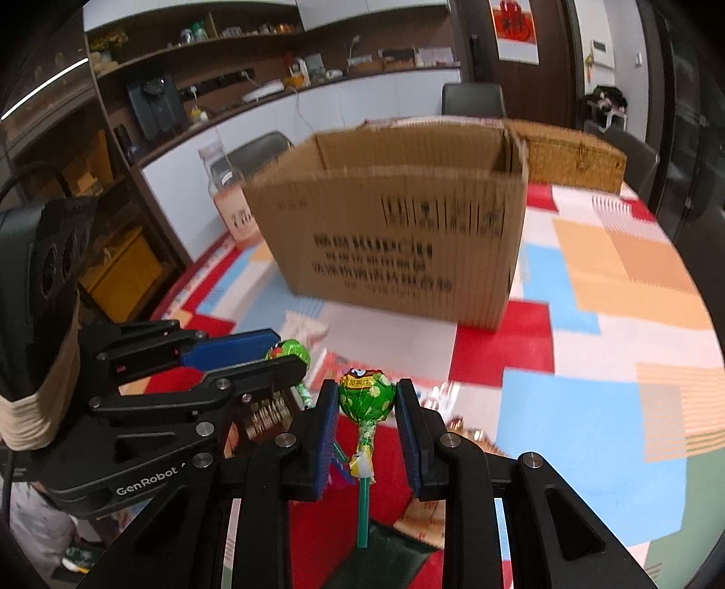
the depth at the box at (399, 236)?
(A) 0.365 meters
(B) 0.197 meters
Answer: B
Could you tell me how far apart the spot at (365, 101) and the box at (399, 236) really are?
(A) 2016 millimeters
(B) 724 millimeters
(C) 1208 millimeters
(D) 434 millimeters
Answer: A
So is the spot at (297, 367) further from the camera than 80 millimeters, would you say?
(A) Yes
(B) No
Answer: A
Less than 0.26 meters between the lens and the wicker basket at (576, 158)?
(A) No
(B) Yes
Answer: A
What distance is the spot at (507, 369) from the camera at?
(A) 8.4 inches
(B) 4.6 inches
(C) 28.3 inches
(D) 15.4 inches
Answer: A
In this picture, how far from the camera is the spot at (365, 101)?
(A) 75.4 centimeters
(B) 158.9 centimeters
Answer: B
